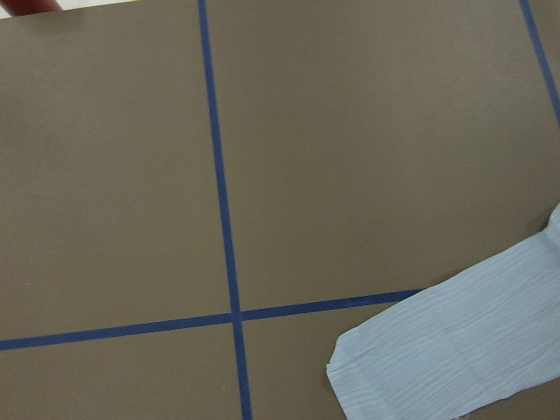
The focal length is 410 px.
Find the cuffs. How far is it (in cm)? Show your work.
Pixel: (445, 360)
Edges: (437, 285), (505, 397)
Span in pixels = √((505 - 437)² + (397 - 285)²) = 131 px
Physical span ≈ 12.5 cm
Distance = focal length · physical span / span in pixels = 410 · 12.5 / 131 = 39.1 cm
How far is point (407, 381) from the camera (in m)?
0.405
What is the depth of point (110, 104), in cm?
46.8
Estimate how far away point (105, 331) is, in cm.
41.9
